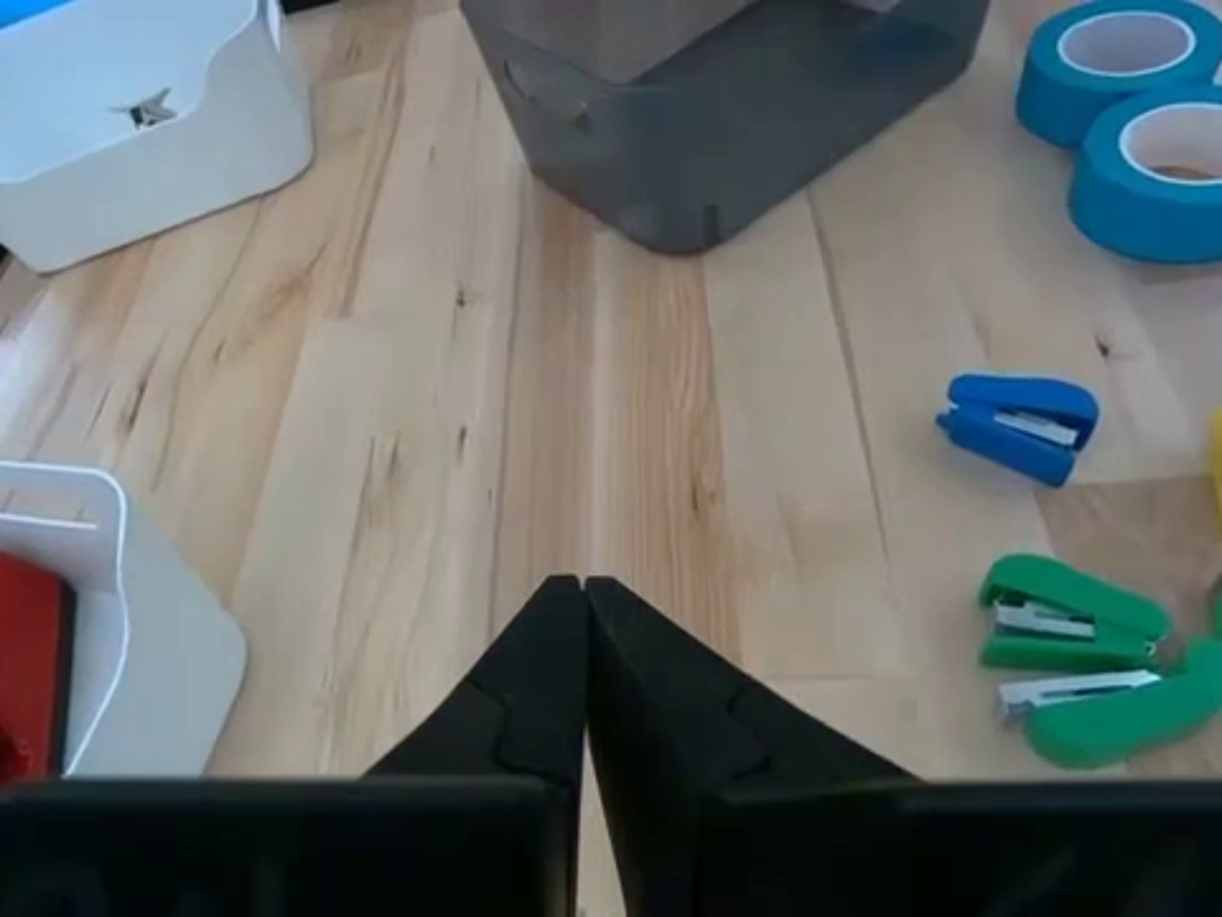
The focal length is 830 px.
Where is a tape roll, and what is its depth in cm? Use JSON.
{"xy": [1197, 161], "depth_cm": 27.5}
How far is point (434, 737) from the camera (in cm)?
6.4
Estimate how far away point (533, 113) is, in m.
0.349
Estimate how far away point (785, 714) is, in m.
0.068
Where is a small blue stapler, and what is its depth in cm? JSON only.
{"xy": [1022, 419], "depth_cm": 23.9}
